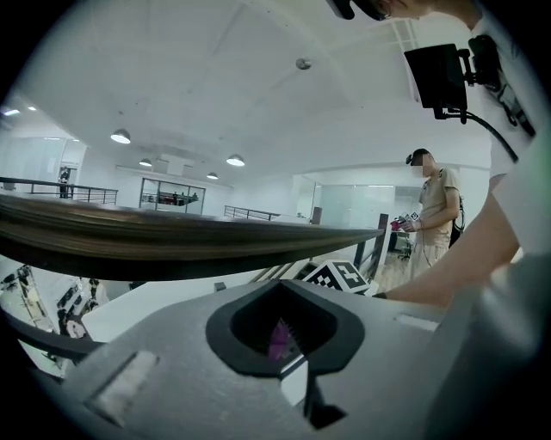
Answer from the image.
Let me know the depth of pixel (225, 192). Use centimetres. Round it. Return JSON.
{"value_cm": 722}

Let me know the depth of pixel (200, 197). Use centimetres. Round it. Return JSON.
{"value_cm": 663}

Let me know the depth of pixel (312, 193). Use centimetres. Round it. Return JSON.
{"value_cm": 476}

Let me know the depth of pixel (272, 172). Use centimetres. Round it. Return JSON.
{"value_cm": 396}

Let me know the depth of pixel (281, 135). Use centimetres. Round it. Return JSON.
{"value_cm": 368}

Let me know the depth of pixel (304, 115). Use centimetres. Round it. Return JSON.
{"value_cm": 276}

